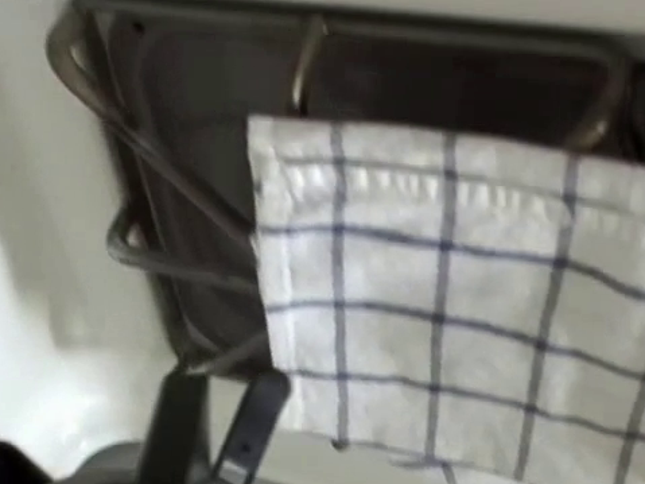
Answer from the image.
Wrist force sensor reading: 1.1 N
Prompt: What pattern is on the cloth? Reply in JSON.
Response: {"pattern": "grid of crossing lines", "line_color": "dark blue", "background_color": "white"}

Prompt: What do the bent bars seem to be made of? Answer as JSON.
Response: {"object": "bent bars", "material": "metal"}

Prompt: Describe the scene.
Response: A white cloth with dark blue grid lines lies partly over a dark recessed area with metal bars, which looks like a stovetop. The surface around it is white. Dark gripper fingers reach in from the bottom left.

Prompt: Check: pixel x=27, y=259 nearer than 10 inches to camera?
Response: no

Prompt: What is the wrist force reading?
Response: 1.1 N

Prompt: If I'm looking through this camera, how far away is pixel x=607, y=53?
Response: roughly 12.6 inches

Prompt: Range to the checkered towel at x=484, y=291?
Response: roughly 13.9 inches

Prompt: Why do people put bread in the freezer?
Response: Freezing bread keeps it from going stale or moldy for much longer.

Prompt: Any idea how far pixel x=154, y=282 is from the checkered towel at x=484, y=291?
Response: roughly 7.8 inches

